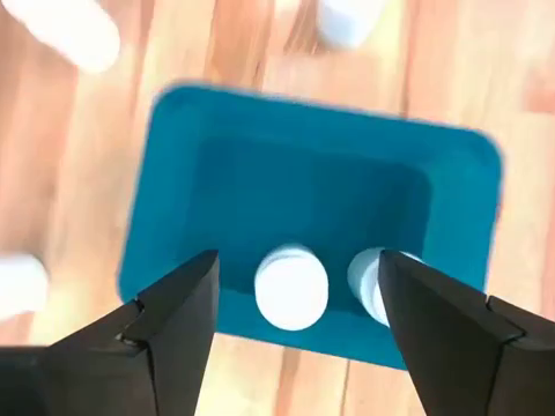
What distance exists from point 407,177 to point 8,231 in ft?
0.931

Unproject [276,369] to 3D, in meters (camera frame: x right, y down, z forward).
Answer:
(0.000, 0.109, 0.255)

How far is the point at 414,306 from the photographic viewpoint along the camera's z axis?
8.6cm

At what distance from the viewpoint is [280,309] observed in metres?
0.190

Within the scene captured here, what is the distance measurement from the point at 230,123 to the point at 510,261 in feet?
0.694

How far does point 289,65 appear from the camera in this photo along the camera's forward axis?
10.53 inches

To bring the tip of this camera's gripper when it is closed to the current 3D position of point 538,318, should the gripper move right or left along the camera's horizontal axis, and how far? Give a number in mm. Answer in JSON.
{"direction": "right", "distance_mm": 37}

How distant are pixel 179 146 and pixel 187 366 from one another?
0.180 m

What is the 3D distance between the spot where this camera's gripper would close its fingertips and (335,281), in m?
0.153

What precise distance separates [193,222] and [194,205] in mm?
12

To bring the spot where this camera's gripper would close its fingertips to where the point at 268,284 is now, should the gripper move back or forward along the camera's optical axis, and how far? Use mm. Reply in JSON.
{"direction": "forward", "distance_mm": 81}

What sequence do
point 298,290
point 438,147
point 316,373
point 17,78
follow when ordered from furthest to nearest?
point 17,78
point 316,373
point 438,147
point 298,290

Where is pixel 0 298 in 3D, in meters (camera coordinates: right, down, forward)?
(-0.164, 0.054, 0.220)

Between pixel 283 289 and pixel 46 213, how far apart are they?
0.189 metres

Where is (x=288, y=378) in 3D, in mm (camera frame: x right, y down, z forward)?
(7, 115, 254)

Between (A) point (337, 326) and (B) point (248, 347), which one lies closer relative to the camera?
(A) point (337, 326)

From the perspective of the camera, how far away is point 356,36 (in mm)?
250

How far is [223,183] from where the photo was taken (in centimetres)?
26.1

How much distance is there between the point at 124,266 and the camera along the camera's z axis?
0.636 feet

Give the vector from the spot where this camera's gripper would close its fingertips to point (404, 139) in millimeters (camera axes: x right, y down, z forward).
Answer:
(64, -58, 110)

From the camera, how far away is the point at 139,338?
6.0 centimetres

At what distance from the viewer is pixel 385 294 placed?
102 mm

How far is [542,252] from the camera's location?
25.7 cm

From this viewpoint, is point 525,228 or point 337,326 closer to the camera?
point 337,326

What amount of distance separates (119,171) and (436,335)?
9.62 inches

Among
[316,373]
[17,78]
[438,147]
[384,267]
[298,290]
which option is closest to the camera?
[384,267]

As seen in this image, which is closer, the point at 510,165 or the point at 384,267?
the point at 384,267
